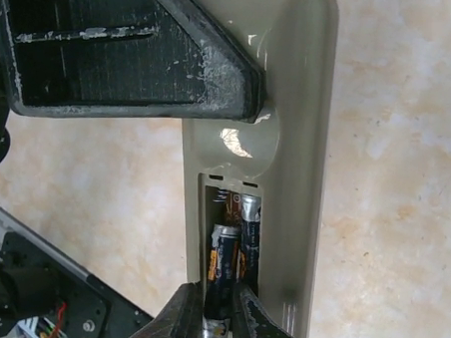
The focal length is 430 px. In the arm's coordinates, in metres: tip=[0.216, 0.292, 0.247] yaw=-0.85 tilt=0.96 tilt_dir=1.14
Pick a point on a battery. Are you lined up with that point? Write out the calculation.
Battery: at (223, 262)
Where the gripper would land, going straight down: (215, 289)
Offset right in the image ≈ 0.006 m
Offset up in the image ≈ 0.010 m
Image right, in the arm's axes = (cos(yaw), sin(yaw)) = (cos(-0.85), sin(-0.85)) = (0.660, -0.751)
Image up, in the arm's axes = (-sin(yaw), cos(yaw)) = (0.751, 0.660)
Move = offset right × image right + offset up × image up = 0.006 × (0.660, -0.751) + 0.010 × (0.751, 0.660) = (0.011, 0.002) m
Goal = tip + move = (0.216, 0.292) + (0.011, 0.002) = (0.227, 0.294) m
Distance to move = √(0.011² + 0.002²) = 0.011 m
Lined up (within 0.02 m)? 0.011 < 0.02, so yes
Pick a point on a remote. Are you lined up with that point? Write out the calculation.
Remote: at (303, 168)
Where the gripper would land, going straight down: (215, 289)
Offset right in the image ≈ 0.034 m
Offset up in the image ≈ 0.040 m
Image right, in the arm's axes = (cos(yaw), sin(yaw)) = (cos(-0.85), sin(-0.85)) = (0.660, -0.751)
Image up, in the arm's axes = (-sin(yaw), cos(yaw)) = (0.751, 0.660)
Move = offset right × image right + offset up × image up = 0.034 × (0.660, -0.751) + 0.040 × (0.751, 0.660) = (0.052, 0.001) m
Goal = tip + move = (0.216, 0.292) + (0.052, 0.001) = (0.268, 0.293) m
Distance to move = √(0.052² + 0.001²) = 0.052 m
Lined up (within 0.02 m)? 0.052 ≥ 0.02, so no
